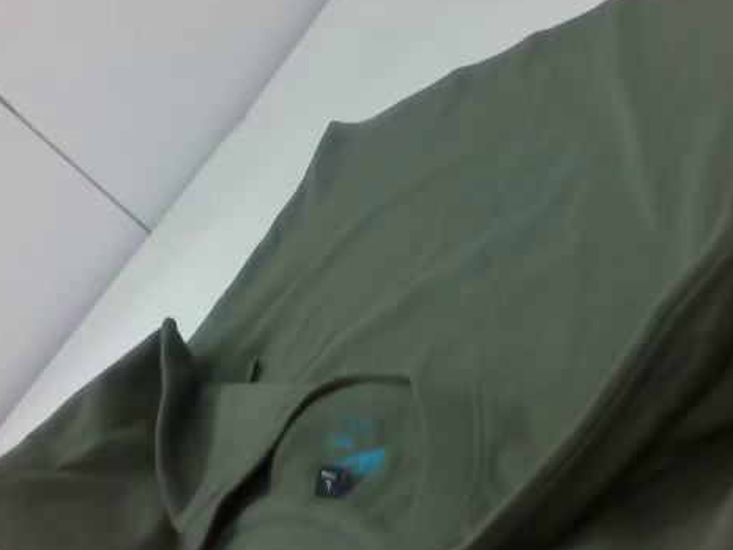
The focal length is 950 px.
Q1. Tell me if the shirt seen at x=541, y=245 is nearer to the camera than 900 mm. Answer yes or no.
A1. Yes

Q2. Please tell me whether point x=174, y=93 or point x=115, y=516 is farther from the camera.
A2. Point x=174, y=93

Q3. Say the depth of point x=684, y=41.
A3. 464 mm

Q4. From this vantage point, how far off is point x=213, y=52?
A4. 1092 mm

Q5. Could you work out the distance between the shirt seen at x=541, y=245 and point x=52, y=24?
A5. 717 mm

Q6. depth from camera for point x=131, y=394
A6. 568 mm

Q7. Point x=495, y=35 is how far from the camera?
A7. 662 mm

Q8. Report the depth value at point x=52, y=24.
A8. 978 mm

